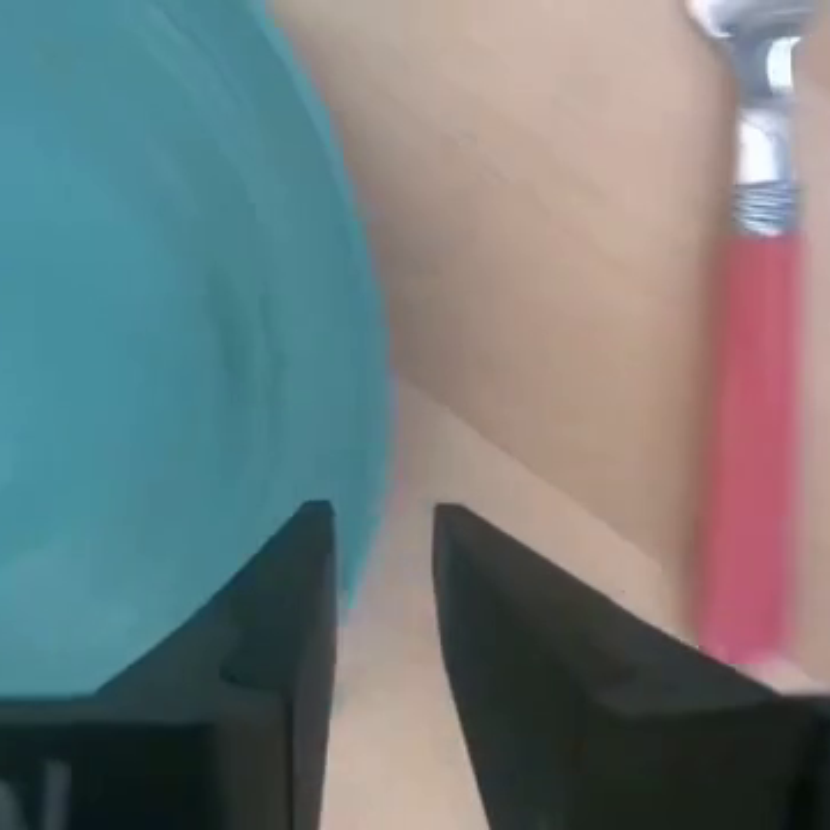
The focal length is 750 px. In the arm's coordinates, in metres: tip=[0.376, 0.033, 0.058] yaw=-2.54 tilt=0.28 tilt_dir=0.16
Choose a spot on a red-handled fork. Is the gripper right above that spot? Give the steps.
Red-handled fork: at (745, 416)
Where the gripper would land: (448, 427)
Error right in the image ≈ 0.062 m
Error up in the image ≈ 0.007 m
Image right, in the arm's axes = (cos(yaw), sin(yaw)) = (cos(-2.54), sin(-2.54)) = (-0.824, -0.566)
Image up, in the arm's axes = (-sin(yaw), cos(yaw)) = (0.566, -0.824)
Move = error right * image right + error up * image up = 0.062 * (-0.824, -0.566) + 0.007 * (0.566, -0.824) = (-0.047, -0.041) m
Goal = tip + move = (0.376, 0.033) + (-0.047, -0.041) = (0.329, -0.008) m
Length of the move = sqrt((-0.047)^2 + (-0.041)^2) = 0.062 m
Lined up (within 0.02 m)? 0.062 >= 0.02, so no
